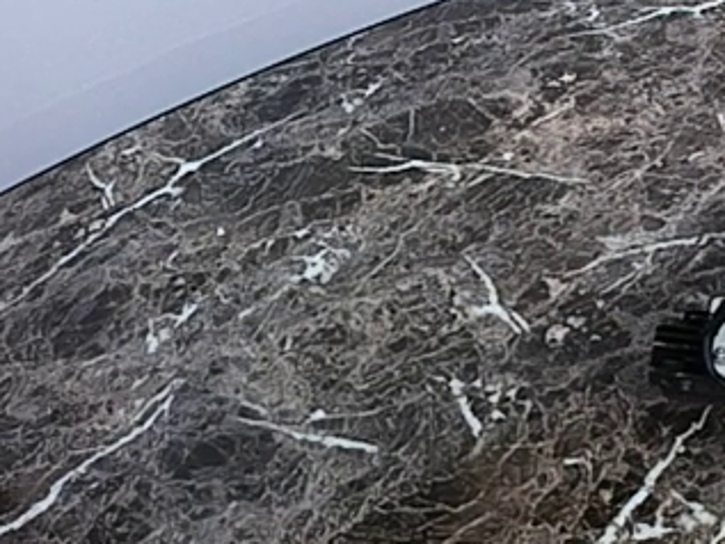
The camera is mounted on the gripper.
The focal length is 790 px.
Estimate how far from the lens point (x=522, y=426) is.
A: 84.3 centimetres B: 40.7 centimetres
B

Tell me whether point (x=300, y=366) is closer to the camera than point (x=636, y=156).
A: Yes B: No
A

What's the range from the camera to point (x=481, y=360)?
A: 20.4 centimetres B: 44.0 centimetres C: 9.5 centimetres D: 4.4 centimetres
B

